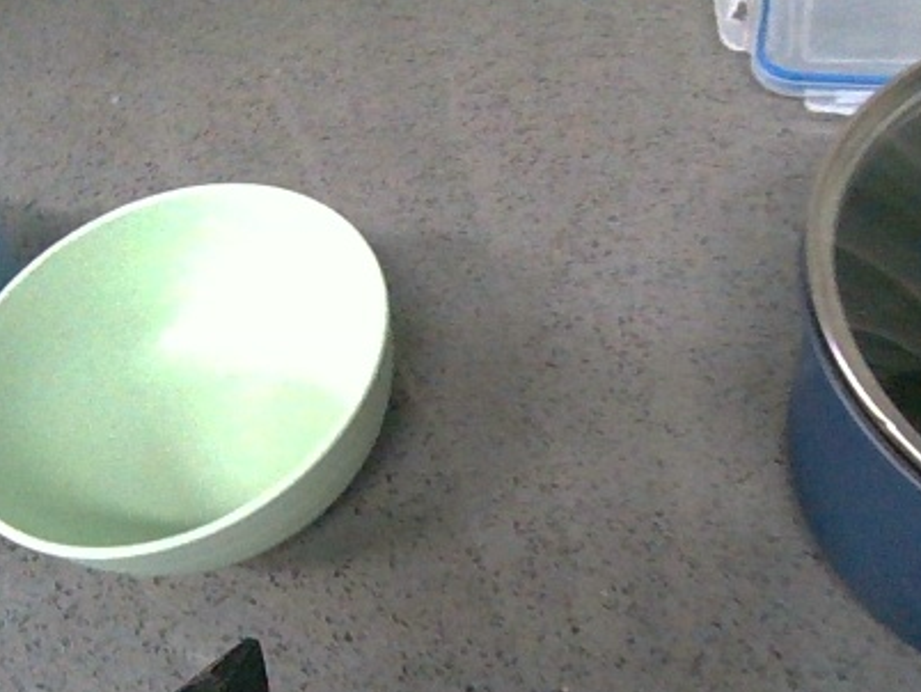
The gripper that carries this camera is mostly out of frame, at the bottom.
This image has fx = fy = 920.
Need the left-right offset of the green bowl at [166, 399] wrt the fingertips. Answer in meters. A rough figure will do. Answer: 0.15 meters left.
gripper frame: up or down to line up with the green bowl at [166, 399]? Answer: Down.
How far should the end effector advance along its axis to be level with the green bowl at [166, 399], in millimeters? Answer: Roughly 222 millimeters.
